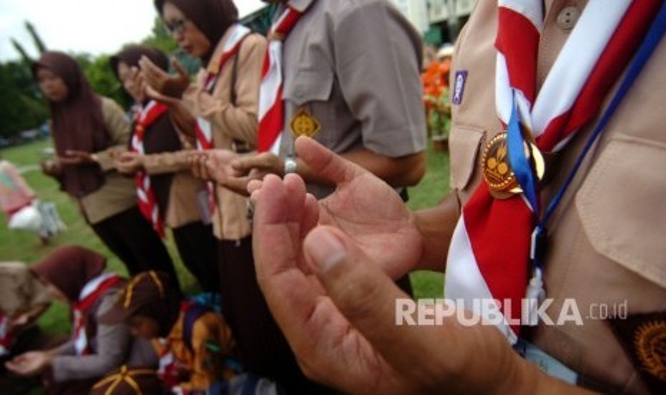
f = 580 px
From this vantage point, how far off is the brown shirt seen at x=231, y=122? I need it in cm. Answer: 197.8
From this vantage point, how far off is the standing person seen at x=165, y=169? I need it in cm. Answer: 255.9
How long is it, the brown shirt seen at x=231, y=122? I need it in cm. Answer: 72.5
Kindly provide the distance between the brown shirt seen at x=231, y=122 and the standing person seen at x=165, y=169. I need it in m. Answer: 0.711
